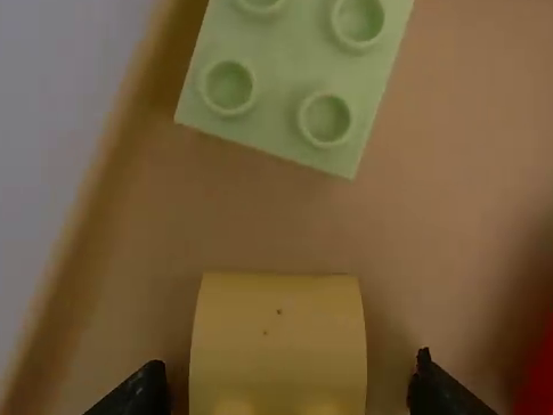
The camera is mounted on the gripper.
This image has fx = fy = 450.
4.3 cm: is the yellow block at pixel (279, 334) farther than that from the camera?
yep
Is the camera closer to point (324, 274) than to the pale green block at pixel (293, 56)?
nope
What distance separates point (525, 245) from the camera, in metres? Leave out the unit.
0.096
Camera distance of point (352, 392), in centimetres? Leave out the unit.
7.6
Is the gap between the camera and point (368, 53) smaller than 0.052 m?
nope
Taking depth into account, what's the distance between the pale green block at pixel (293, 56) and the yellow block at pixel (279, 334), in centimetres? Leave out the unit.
4.7
